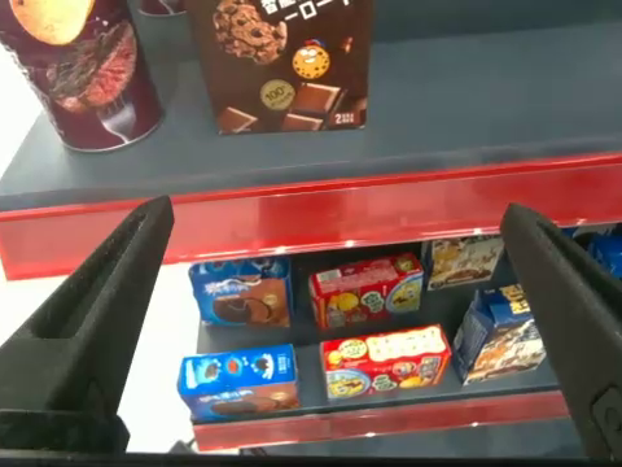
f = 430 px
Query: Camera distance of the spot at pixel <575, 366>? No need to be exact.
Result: Around 91 millimeters.
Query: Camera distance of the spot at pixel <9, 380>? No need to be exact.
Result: Around 68 millimeters.
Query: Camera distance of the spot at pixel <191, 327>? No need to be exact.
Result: Around 575 millimeters.
